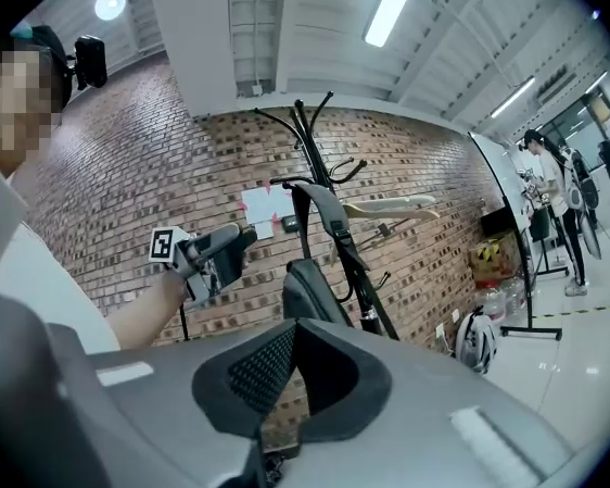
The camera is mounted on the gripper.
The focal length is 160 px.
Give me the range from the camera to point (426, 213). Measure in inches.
12.5 in
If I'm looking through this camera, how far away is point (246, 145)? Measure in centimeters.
98.9 cm
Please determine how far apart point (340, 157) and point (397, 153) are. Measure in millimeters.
616 mm
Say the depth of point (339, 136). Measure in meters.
1.152 m
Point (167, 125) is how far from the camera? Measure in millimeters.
919 mm
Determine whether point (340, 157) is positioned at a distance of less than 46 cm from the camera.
nope
